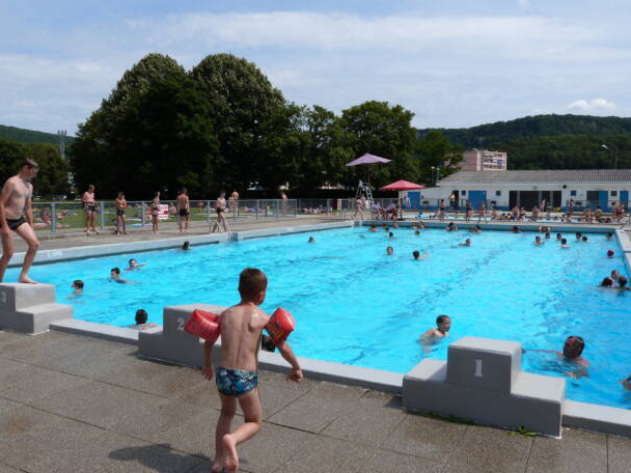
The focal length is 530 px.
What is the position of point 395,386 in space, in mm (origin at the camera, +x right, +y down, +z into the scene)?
(657, 1227, 4351)

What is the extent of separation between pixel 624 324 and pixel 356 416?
8.34 meters

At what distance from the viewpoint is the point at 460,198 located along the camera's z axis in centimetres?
4998

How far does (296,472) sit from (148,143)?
39069 mm

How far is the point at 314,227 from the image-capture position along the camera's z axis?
27.2 m

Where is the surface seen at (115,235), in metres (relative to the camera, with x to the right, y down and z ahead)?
(-7.74, -0.02, 20.16)

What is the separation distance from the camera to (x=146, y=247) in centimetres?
1784

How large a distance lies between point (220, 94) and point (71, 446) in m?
44.6

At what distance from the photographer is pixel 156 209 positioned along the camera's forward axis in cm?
2246

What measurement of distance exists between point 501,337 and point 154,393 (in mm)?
7920

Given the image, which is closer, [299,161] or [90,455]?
[90,455]

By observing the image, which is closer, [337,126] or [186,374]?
[186,374]

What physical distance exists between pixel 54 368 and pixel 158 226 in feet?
62.8

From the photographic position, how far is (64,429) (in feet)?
12.0

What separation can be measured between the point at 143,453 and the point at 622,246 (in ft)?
61.7

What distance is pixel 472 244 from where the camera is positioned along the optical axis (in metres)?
23.4

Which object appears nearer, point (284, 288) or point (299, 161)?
point (284, 288)

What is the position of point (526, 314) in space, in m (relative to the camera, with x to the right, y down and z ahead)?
(4.63, 1.72, 11.74)

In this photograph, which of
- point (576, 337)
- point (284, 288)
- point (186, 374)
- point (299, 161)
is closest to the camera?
point (186, 374)

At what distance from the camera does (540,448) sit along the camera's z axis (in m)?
3.45

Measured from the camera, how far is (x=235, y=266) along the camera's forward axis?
17042 mm

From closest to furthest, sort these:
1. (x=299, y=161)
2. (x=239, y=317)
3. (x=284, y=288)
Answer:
(x=239, y=317)
(x=284, y=288)
(x=299, y=161)

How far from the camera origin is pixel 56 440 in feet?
11.5
